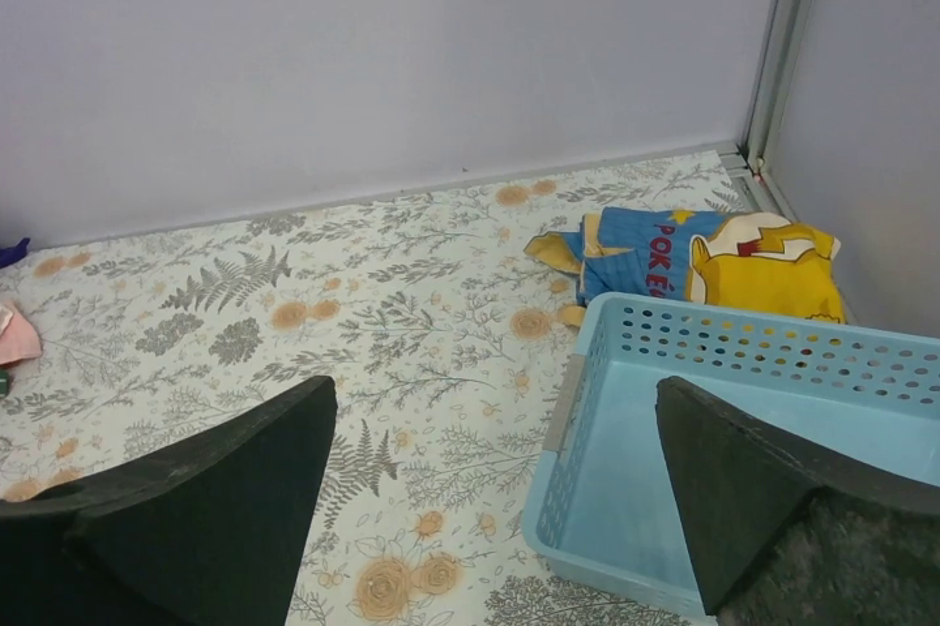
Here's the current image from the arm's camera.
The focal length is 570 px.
How far should I advance the hand so its fingertips are level with the printed yellow-and-blue cloth at 747,260?
A) 29 centimeters B) 278 centimeters C) 130 centimeters D) 61 centimeters
A)
gap between jaw tips and the blue basket at 921,404?
A) 42 centimeters B) 62 centimeters
A)
Check whether the printed yellow-and-blue cloth at 747,260 lies right of the TCP.
A) No B) Yes
B)
